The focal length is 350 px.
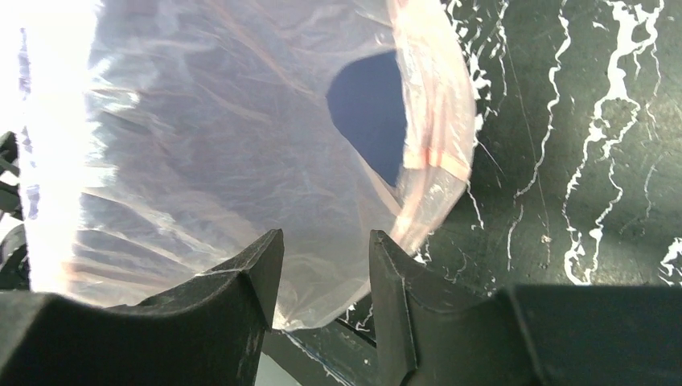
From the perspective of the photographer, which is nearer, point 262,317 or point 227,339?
point 227,339

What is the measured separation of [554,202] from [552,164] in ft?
0.093

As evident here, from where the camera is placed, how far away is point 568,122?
0.250m

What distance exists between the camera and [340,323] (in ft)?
1.384

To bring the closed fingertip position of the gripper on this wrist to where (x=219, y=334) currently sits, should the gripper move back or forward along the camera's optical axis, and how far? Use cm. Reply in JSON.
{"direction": "back", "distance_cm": 7.9}

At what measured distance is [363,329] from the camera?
1.293 ft

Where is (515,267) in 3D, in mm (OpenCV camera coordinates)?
(140, 57, 278)

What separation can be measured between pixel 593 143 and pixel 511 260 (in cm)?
10.5

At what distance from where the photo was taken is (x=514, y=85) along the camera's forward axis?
0.901ft

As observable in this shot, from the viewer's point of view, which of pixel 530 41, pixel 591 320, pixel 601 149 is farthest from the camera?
pixel 530 41

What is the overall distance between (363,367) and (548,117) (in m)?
0.318

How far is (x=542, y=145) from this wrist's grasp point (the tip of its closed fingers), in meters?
0.204

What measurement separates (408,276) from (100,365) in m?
0.068

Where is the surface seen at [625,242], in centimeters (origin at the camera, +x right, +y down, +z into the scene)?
(18.9, 3.1, 22.9)

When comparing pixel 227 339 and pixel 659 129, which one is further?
pixel 659 129

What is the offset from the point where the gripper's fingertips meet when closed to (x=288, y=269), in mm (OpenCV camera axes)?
(-20, 21, 33)

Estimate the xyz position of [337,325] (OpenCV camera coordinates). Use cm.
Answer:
(-0.5, 15.8, 42.6)

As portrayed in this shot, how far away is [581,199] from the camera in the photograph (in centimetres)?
24.6

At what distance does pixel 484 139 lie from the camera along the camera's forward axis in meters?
0.293

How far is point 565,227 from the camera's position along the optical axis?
0.253 meters

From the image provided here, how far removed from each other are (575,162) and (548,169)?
0.018 m

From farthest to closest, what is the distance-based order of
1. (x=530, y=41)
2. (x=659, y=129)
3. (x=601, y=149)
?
(x=530, y=41)
(x=601, y=149)
(x=659, y=129)

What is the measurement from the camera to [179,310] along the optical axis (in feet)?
0.210

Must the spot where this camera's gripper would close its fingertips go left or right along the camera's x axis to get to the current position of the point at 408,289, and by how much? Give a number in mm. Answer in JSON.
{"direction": "right", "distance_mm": 24}

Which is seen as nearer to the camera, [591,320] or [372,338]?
[591,320]

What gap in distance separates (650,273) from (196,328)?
10.90 inches

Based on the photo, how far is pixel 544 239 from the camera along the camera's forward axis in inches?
10.37
